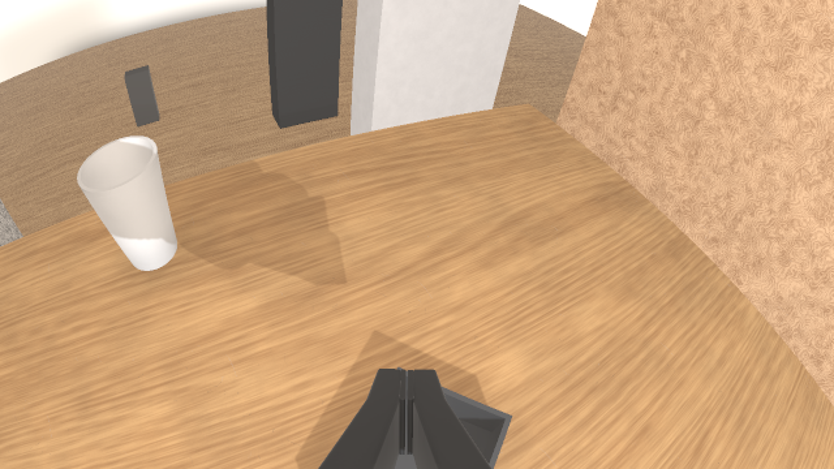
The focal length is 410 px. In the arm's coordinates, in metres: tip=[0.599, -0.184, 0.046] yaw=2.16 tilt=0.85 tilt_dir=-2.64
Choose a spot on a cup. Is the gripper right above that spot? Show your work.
Cup: at (132, 199)
Where the gripper would land if lowered vertically: (389, 451)
Error right in the image ~ -0.190 m
Error up in the image ~ 0.119 m
Image right, in the arm's axes = (cos(yaw), sin(yaw)) = (cos(2.16), sin(2.16)) = (-0.556, 0.831)
Image up, in the arm's axes = (-sin(yaw), cos(yaw)) = (-0.831, -0.556)
Move = error right * image right + error up * image up = -0.190 * (-0.556, 0.831) + 0.119 * (-0.831, -0.556) = (0.007, -0.224) m
Goal = tip + move = (0.599, -0.184) + (0.007, -0.224) = (0.606, -0.408) m
Distance to move = sqrt(0.007**2 + (-0.224)**2) = 0.224 m
Lined up (within 0.02 m)? 0.224 >= 0.02, so no
